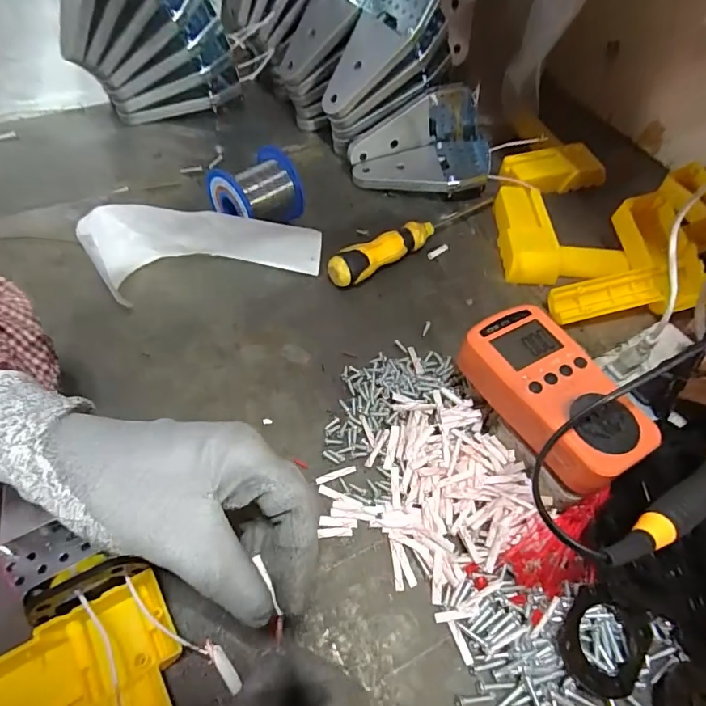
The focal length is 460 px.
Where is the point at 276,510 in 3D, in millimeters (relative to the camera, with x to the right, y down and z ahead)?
(-34, 72, 199)

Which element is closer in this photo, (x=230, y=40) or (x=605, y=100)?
(x=230, y=40)

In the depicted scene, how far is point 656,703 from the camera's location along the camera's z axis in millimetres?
236

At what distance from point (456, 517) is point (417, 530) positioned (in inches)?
1.07

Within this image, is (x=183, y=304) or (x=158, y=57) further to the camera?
(x=158, y=57)

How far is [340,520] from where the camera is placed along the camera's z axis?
0.290 m

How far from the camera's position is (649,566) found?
0.852ft

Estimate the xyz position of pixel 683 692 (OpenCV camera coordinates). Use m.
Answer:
(0.186, 0.192, 0.235)

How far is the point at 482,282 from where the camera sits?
439 millimetres

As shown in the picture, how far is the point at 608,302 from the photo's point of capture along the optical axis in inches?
16.43

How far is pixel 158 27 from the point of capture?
499mm

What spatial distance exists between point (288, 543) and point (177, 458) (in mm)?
60

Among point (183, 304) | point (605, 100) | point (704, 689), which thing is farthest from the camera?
point (605, 100)

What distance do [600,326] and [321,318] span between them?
0.845 ft

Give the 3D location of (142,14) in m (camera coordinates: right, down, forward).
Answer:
(-0.199, -0.314, 0.485)

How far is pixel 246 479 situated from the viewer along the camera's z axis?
19.7 cm

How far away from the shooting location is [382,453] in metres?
0.318

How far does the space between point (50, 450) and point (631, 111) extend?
0.709 metres

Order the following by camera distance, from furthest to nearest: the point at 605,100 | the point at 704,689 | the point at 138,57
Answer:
the point at 605,100 > the point at 138,57 > the point at 704,689

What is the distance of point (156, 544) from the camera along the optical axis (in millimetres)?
178

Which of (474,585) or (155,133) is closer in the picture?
(474,585)

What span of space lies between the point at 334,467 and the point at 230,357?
123mm

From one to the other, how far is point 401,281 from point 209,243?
0.559 ft
